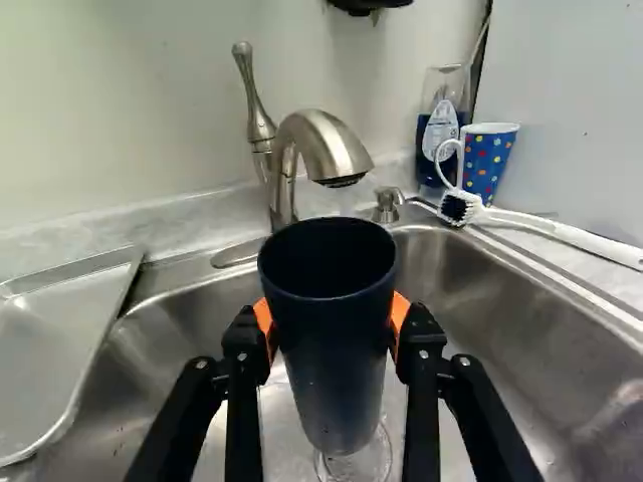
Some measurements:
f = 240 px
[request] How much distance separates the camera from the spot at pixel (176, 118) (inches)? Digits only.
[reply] 14.6
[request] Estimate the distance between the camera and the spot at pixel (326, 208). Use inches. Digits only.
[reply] 20.0
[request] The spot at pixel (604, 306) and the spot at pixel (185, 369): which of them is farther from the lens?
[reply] spot at pixel (604, 306)
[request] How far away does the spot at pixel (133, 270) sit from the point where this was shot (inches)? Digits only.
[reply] 14.2
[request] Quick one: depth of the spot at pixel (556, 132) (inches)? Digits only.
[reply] 14.0
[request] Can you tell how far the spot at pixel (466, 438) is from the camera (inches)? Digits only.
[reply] 4.1
